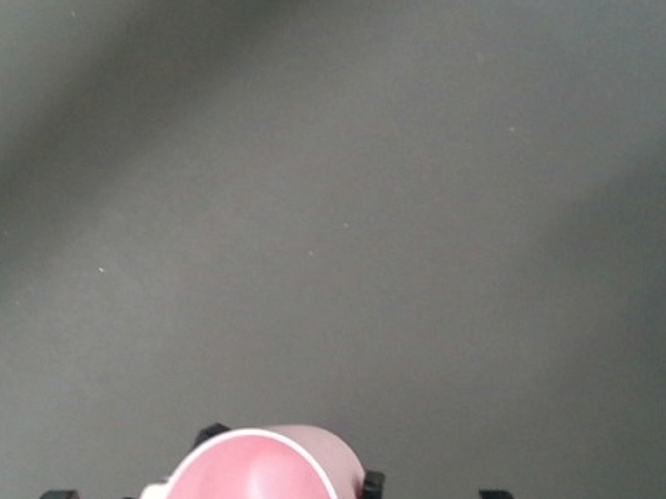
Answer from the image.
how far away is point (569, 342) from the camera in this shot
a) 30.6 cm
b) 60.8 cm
b) 60.8 cm
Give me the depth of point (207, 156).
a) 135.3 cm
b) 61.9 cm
b) 61.9 cm
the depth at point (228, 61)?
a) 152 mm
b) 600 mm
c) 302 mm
b) 600 mm
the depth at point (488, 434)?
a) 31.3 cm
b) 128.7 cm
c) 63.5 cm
c) 63.5 cm
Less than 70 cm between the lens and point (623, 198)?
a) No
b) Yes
b) Yes
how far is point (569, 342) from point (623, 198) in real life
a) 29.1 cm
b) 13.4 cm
b) 13.4 cm
